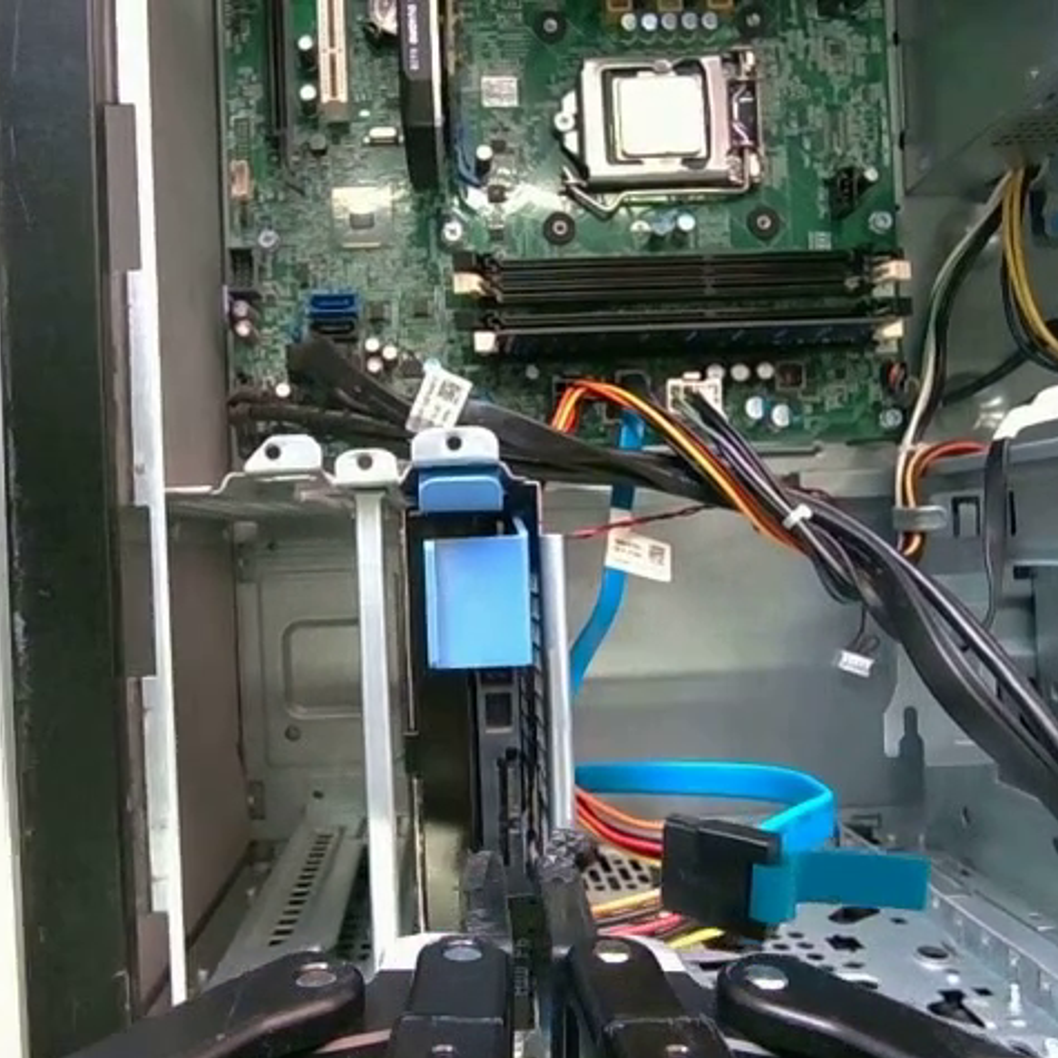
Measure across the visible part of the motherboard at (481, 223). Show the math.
Real size ~ 24.3 cm
Edge pixels: (226, 223), (894, 223)
Size in pixels = 894 - 226 = 668 px
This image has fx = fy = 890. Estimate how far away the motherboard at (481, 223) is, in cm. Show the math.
Distance = focal length * real size / size in pixels = 890 * 24.3 / 668 = 32.4 cm
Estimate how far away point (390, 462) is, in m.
0.176
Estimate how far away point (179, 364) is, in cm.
24.8
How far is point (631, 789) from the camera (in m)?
0.221
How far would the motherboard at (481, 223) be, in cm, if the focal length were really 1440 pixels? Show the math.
Distance = focal length * real size / size in pixels = 1440 * 24.3 / 668 = 52.4 cm
